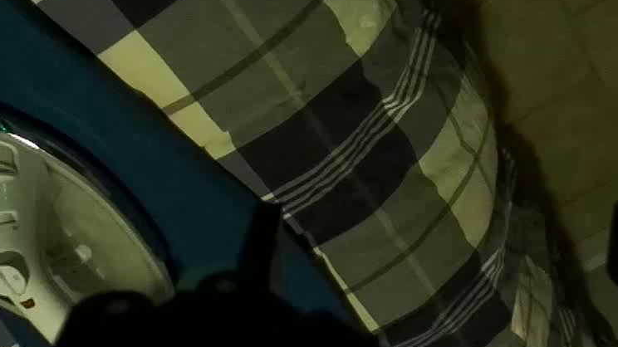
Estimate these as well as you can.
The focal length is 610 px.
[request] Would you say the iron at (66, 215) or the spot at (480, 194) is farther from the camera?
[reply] The more distant is the spot at (480, 194).
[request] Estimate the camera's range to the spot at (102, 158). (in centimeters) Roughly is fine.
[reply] About 58cm from the camera.
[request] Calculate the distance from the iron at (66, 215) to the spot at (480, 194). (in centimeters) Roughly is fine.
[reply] About 47cm, straight-line.
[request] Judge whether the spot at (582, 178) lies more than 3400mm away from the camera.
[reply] no
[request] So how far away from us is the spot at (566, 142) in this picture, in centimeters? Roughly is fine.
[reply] Its depth is about 132cm.
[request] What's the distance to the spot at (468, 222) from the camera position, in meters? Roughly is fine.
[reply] 0.74m, roughly.
